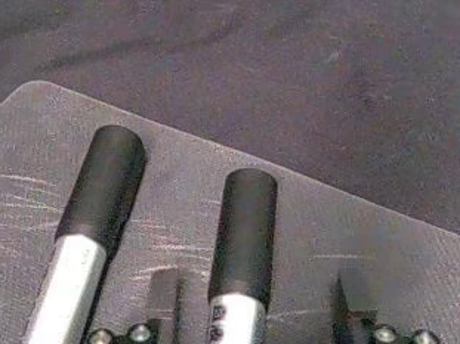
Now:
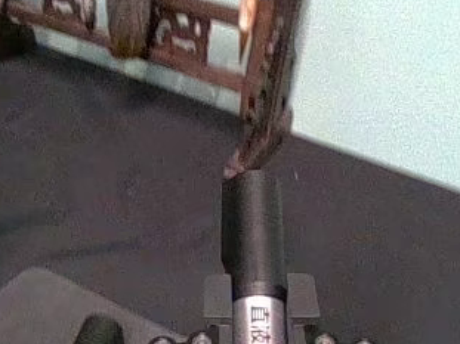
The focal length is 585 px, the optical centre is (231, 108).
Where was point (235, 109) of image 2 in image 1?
out of view
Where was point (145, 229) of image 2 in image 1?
[158, 25]
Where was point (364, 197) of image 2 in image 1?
out of view
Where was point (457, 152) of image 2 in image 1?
out of view
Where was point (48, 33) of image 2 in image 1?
out of view
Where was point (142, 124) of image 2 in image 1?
out of view
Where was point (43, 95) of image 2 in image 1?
out of view
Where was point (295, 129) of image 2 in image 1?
out of view
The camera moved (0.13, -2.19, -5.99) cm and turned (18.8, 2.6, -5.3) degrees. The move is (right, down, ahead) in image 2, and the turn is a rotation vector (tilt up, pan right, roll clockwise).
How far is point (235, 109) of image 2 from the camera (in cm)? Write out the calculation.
Match in image 1: out of view, so can't triangulate
Estimated depth ≈ 47.4 cm
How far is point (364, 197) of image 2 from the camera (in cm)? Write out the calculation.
Match in image 1: out of view, so can't triangulate
Estimated depth ≈ 39.1 cm
